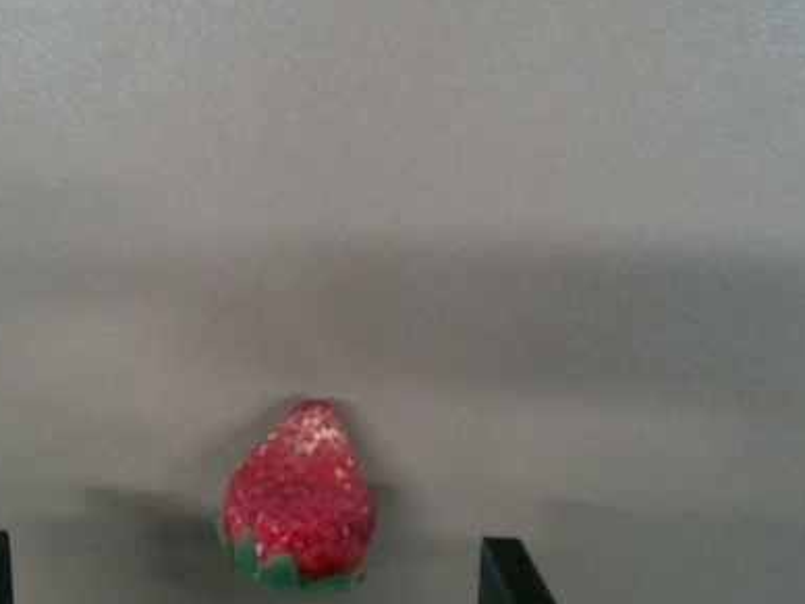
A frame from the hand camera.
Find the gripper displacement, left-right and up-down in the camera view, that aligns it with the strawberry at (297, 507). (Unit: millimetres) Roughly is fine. right: 9, then up: 15
